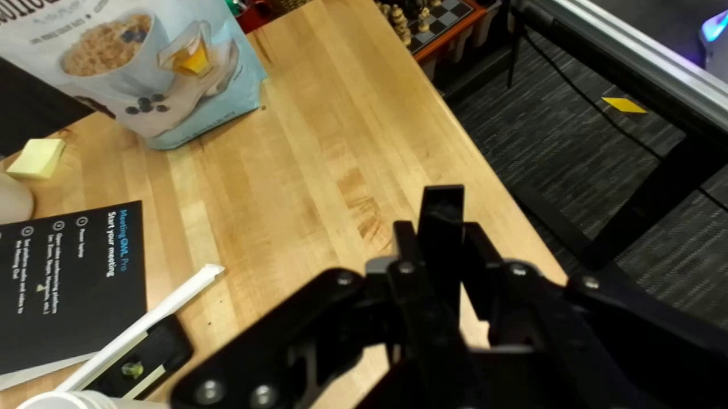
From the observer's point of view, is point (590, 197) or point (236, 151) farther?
point (590, 197)

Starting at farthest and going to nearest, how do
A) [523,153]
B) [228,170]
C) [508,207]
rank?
[523,153]
[228,170]
[508,207]

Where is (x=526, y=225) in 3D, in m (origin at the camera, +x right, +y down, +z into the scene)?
(0.134, 0.018, 0.345)

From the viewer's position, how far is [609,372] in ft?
0.251

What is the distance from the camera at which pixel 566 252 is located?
1282 millimetres

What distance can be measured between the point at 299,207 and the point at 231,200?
7.7 cm

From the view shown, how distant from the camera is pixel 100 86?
1.183 feet

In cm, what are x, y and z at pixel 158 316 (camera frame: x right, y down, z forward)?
(-18.2, 9.9, 36.9)

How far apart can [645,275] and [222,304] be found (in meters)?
1.273

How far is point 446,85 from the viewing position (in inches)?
65.62

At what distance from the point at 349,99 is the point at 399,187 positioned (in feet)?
0.406

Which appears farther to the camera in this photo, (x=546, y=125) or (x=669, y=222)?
(x=546, y=125)

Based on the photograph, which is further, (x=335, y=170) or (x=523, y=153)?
(x=523, y=153)

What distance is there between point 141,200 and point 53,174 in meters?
0.143

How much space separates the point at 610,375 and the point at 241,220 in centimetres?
37.7

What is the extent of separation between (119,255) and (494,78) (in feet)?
5.328

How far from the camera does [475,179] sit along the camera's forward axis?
0.372 meters

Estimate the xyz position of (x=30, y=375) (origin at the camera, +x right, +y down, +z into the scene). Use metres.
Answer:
(-0.301, 0.154, 0.376)

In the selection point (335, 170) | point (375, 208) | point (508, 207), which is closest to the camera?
point (508, 207)

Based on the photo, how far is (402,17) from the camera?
3.953 feet

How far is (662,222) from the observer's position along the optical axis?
127.0cm

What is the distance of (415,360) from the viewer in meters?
0.082

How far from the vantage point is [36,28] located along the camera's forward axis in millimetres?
307
